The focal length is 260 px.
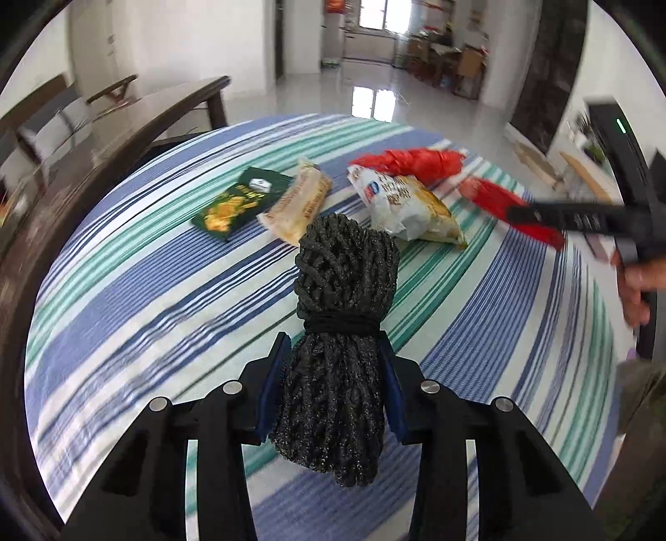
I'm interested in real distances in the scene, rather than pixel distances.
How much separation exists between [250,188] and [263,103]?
2139 millimetres

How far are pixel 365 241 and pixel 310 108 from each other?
6.642 ft

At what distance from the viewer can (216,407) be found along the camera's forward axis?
6.5 centimetres

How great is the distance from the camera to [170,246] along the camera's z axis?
0.187 m

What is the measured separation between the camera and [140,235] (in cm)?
19.3

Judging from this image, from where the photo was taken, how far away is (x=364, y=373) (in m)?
0.094

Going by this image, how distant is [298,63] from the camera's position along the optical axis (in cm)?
248.0

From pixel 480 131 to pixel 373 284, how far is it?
8.387 feet

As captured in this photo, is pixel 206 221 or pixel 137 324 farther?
pixel 206 221

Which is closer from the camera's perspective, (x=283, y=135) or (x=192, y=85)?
(x=283, y=135)

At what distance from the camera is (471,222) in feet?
0.727

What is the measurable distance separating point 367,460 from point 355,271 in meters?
0.081

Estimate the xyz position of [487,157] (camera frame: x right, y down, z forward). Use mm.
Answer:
(1102, -869, 1427)

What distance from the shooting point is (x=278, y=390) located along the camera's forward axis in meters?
0.089

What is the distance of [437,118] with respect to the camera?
178.7 cm

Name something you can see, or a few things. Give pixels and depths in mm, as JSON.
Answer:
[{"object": "striped tablecloth", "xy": [125, 300], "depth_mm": 153}]

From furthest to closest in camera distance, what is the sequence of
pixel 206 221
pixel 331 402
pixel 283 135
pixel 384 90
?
pixel 384 90, pixel 283 135, pixel 206 221, pixel 331 402

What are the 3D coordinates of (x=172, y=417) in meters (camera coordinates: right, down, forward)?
(-0.050, 0.043, 0.060)
